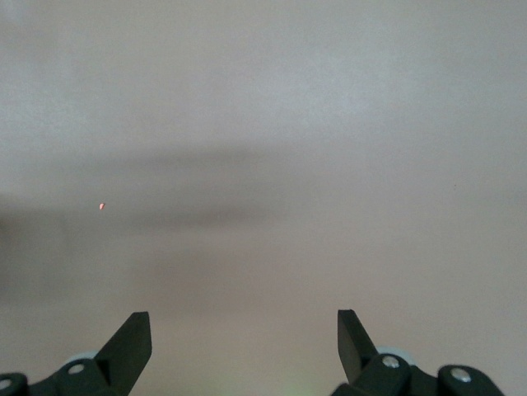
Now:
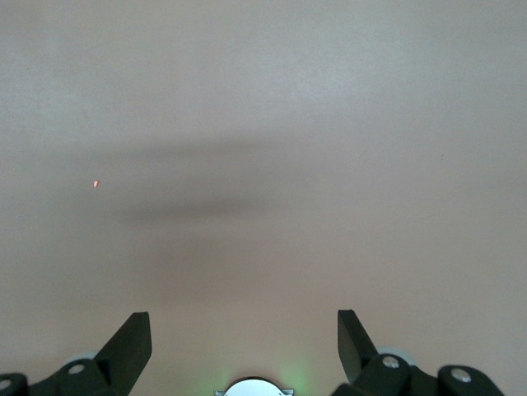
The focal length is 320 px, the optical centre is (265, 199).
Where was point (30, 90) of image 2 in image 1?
[40, 111]
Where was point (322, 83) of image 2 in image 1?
[334, 110]
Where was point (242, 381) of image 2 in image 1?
out of view
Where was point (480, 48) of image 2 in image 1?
[494, 78]
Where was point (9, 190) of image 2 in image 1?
[13, 211]
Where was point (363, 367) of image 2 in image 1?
on the gripper
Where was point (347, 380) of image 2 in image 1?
on the gripper
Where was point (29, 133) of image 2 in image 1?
[36, 154]
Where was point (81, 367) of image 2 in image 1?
on the gripper
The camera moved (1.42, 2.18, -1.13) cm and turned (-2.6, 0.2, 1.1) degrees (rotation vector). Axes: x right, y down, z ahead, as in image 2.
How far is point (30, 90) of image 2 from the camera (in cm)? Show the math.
Match in image 1: (40, 111)
Lens distortion: small
Corrected for the turn = (40, 111) rotated by (2.6, -0.2, -1.1) degrees = (33, 99)
Shift in y = 99 - 90 = 9 px, too small to triangulate
Depth by eye ≈ 56.3 cm
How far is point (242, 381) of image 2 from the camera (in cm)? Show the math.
Match in image 1: out of view, so can't triangulate
Depth by eye ≈ 73.1 cm
